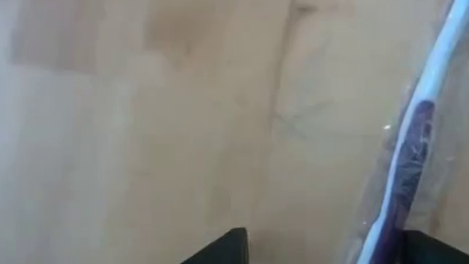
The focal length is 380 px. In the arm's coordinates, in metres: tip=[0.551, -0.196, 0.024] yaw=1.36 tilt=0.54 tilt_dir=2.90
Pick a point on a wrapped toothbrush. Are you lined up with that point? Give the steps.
Wrapped toothbrush: pixel (405, 176)
Where the gripper would land: (325, 245)
Offset right in the image ≈ 0.021 m
Offset up in the image ≈ 0.018 m
Image right, in the arm's axes = (cos(yaw), sin(yaw)) = (cos(1.36), sin(1.36)) = (0.209, 0.978)
Image up, in the arm's axes = (-sin(yaw), cos(yaw)) = (-0.978, 0.209)
Move = offset right × image right + offset up × image up = 0.021 × (0.209, 0.978) + 0.018 × (-0.978, 0.209) = (-0.013, 0.024) m
New position = tip + move = (0.551, -0.196) + (-0.013, 0.024) = (0.538, -0.172) m
Distance to move = √((-0.013)² + 0.024²) = 0.027 m
Lined up (within 0.02 m)? 0.027 ≥ 0.02, so no
